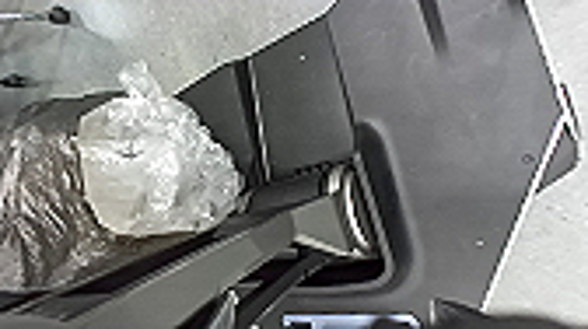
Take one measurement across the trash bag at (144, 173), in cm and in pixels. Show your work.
Physical size ≈ 16.5 cm
Endpoints: (98, 220), (199, 119)
Size in the image = √((199 − 98)² + (220 − 119)²) = 143 px
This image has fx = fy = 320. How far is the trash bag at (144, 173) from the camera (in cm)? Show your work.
Depth = focal length × physical size ÷ size in the image = 320 × 16.5 ÷ 143 = 36.9 cm
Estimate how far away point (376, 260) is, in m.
0.439
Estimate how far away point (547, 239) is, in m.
0.585
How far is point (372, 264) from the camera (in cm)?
44.0
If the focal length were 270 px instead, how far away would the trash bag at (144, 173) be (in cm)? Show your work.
Depth = focal length × physical size ÷ size in the image = 270 × 16.5 ÷ 143 = 31.2 cm
